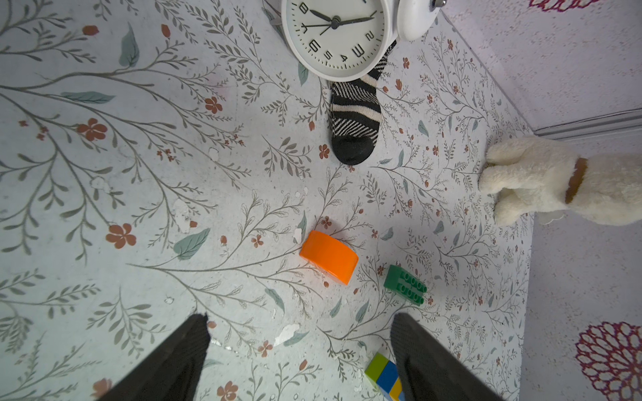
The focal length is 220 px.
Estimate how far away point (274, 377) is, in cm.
23.4
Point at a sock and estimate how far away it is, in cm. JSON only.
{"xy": [355, 109], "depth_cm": 27.3}
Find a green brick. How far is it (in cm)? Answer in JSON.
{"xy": [402, 283], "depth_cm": 30.7}
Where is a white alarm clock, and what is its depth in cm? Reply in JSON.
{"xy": [339, 34], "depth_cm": 20.9}
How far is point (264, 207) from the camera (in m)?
0.23
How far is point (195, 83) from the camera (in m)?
0.20
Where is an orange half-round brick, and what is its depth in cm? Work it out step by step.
Position in the image: (326, 252)
Edges: (306, 240), (354, 270)
Size in the image = sqrt((354 - 306)^2 + (270 - 240)^2) = 57 px
Physical size ≈ 5.8 cm
Distance from the camera = focal length * physical size / size in the image = 220 * 5.8 / 57 = 22.4 cm
